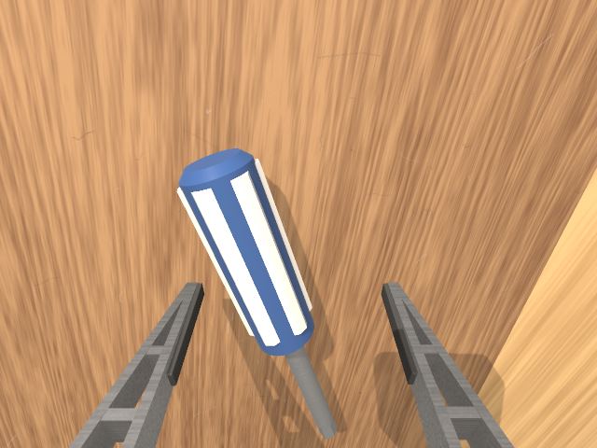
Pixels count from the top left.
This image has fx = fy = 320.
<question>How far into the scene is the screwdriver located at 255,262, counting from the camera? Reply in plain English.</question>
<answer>The depth of the screwdriver located at 255,262 is 10.2 cm.</answer>
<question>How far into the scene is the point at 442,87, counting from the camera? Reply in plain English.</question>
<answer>The depth of the point at 442,87 is 11.2 cm.</answer>
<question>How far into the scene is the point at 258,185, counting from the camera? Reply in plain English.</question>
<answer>The depth of the point at 258,185 is 9.8 cm.</answer>
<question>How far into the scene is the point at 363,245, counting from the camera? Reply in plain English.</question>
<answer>The depth of the point at 363,245 is 13.4 cm.</answer>
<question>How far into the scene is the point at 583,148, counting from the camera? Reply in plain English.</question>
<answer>The depth of the point at 583,148 is 13.1 cm.</answer>
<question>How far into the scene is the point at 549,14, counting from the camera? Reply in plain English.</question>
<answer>The depth of the point at 549,14 is 10.7 cm.</answer>
